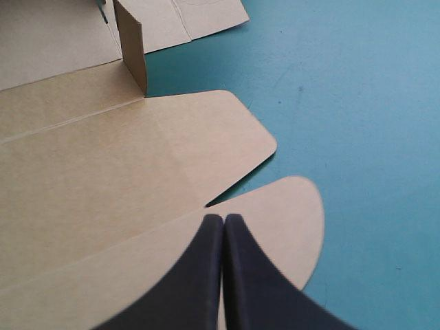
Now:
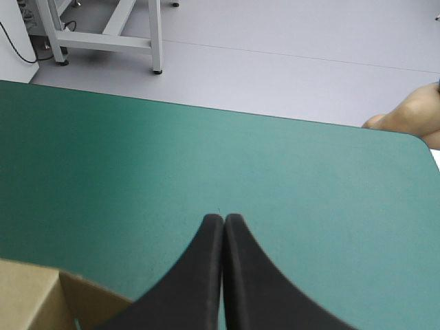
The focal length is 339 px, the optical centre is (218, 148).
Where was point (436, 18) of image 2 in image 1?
out of view
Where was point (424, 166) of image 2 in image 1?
out of view
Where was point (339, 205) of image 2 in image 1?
[400, 27]
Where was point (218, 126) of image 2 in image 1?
out of view
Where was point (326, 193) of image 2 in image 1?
[387, 21]
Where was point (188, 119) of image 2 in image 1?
out of view
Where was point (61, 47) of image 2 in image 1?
out of view
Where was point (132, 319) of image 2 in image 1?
on the gripper
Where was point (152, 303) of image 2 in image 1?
on the gripper
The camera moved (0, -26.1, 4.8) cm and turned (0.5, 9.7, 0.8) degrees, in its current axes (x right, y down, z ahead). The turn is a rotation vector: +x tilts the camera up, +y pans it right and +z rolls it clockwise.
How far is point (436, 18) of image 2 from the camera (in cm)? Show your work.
Match in image 1: out of view, so can't triangulate
Depth by eye ≈ 230.4 cm
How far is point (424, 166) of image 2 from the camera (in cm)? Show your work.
Match in image 1: out of view, so can't triangulate
Depth by eye ≈ 57.5 cm
